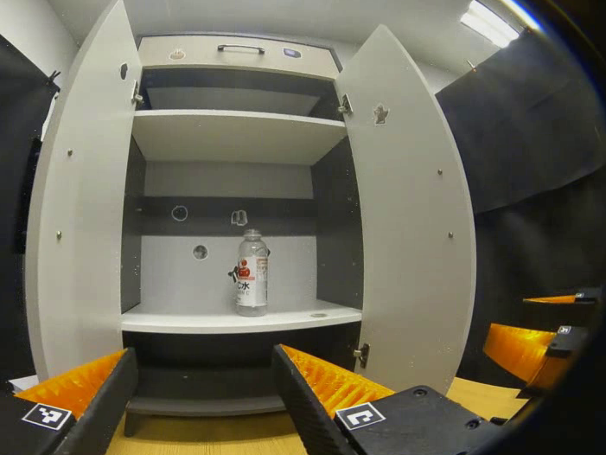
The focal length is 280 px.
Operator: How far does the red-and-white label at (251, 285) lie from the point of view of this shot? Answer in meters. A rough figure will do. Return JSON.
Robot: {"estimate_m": 0.51}
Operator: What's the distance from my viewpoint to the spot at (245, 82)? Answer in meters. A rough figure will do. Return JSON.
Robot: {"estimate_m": 0.58}
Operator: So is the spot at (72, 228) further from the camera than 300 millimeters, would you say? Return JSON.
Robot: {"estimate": false}
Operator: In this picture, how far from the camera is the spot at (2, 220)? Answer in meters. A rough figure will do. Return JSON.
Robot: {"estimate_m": 0.51}
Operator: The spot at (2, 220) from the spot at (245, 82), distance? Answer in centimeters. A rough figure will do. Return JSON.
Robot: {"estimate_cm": 95}
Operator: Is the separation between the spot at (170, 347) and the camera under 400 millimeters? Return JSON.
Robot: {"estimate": false}
